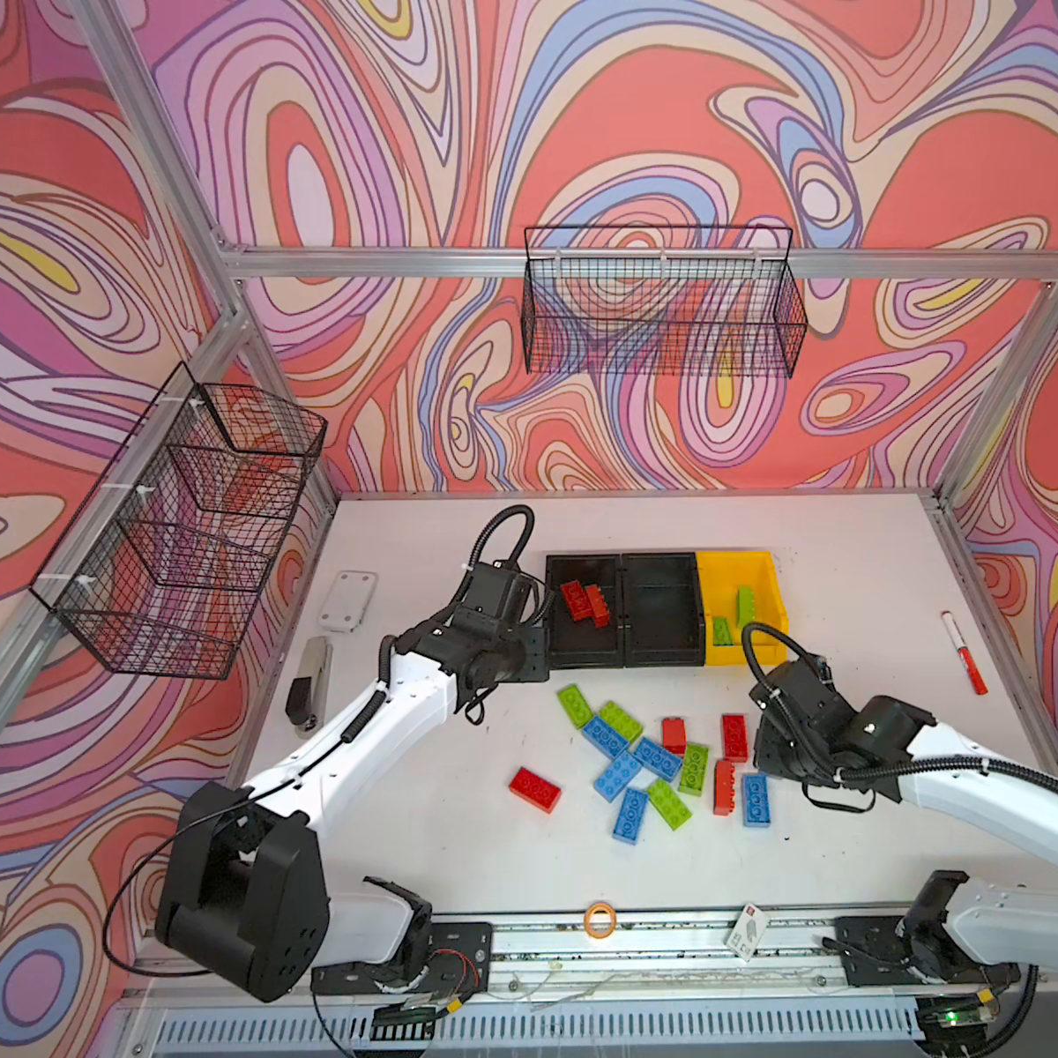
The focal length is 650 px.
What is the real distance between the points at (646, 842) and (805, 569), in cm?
54.1
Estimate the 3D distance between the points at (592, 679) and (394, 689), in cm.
46.3
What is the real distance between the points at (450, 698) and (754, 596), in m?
0.613
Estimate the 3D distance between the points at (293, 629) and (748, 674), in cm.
79.1
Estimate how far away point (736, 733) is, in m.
0.918
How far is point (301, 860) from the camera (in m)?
0.407
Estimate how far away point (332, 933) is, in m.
0.517
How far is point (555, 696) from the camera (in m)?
0.961
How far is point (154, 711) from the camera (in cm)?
80.1
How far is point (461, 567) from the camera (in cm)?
67.3
